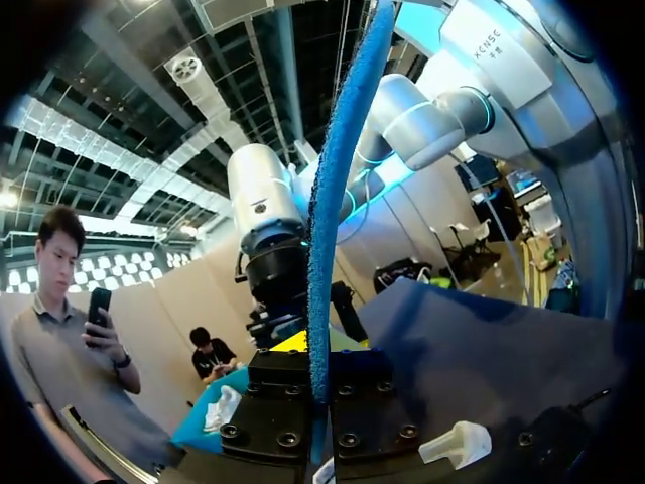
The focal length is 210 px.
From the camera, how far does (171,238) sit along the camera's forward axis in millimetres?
5819

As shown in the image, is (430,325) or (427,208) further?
(427,208)

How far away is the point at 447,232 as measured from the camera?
1783mm

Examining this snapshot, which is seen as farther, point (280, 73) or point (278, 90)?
point (278, 90)

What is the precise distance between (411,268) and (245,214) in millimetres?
1623

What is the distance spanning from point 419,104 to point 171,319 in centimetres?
267.8

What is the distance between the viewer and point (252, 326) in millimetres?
239

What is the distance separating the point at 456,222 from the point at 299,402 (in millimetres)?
2608

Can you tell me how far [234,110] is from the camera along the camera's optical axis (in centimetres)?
406.9

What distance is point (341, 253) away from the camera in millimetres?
2273

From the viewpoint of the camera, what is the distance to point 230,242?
2.515 m

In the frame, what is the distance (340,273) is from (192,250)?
614.9cm

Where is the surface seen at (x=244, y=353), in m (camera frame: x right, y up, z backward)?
(-0.966, -1.340, -2.334)

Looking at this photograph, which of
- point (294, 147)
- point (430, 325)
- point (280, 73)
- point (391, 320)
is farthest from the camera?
point (294, 147)

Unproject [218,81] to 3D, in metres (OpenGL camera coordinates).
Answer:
(-2.153, 3.479, -3.060)

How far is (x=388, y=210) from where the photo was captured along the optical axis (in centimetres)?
212.7

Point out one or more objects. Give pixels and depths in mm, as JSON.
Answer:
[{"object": "insole", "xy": [334, 183], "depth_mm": 52}]

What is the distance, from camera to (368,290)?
2.255 m
